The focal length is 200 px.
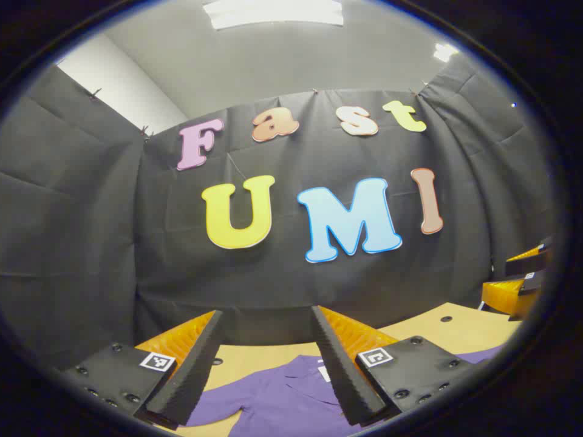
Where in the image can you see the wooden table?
(440, 331)

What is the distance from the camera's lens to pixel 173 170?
39.14 inches

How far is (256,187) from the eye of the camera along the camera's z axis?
878mm

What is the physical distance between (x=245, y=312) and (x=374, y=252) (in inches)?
24.25

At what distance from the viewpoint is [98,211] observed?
0.693m

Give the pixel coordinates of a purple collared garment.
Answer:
[276,397]

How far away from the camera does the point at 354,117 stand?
2.898ft

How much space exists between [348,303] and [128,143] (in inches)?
72.47

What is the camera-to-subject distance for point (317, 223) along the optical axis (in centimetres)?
78.1

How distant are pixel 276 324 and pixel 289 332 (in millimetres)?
75

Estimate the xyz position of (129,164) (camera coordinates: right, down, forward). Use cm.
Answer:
(-114.1, -46.7, 98.4)

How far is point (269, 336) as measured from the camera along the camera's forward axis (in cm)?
70.3

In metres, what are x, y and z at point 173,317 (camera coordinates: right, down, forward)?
(-0.602, 0.601, 0.756)

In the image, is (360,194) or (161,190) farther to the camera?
(161,190)

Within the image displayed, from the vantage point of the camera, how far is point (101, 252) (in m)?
0.658

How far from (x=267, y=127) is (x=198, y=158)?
0.458 metres

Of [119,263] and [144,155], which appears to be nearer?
[119,263]

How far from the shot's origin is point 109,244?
0.730 metres
